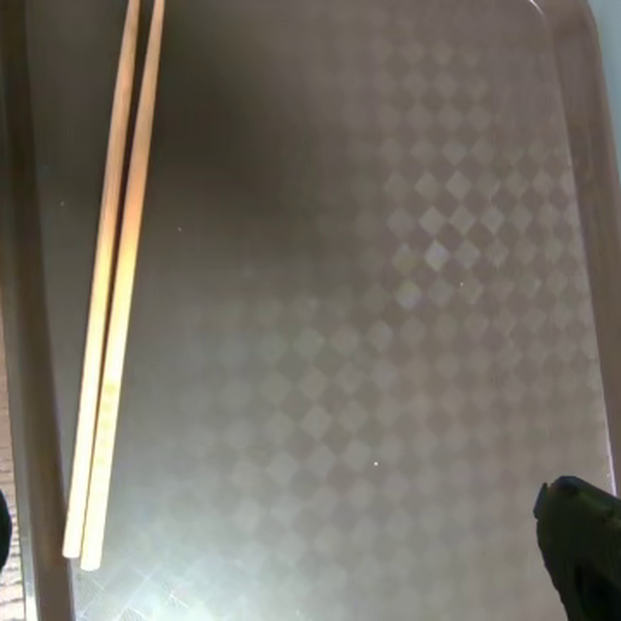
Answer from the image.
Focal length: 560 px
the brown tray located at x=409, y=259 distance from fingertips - 8 inches
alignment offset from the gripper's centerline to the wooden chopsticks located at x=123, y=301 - left: 2 inches; down: 1 inch
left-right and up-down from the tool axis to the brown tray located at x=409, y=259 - right: 3 inches; down: 1 inch
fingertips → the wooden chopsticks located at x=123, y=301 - 6 inches
